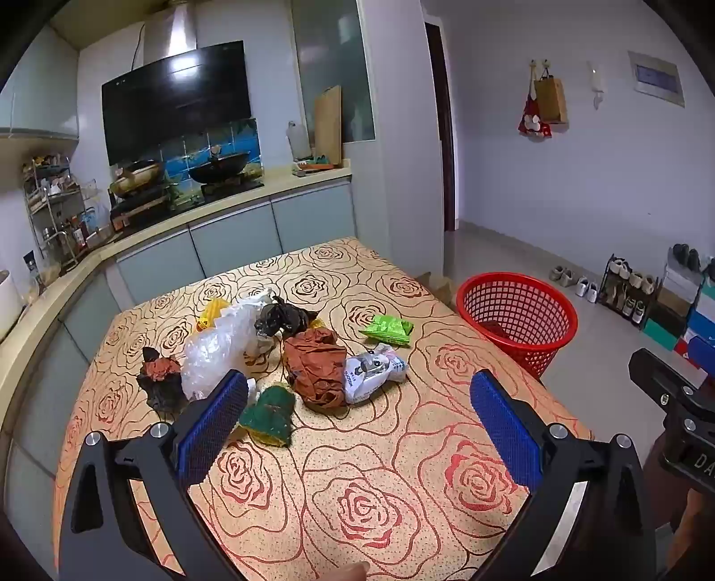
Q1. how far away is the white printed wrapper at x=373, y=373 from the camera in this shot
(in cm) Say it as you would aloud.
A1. Twenty-six centimetres

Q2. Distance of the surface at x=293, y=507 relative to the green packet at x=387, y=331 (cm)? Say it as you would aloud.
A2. Twenty-two centimetres

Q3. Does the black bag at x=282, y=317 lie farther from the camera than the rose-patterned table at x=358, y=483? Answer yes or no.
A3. Yes

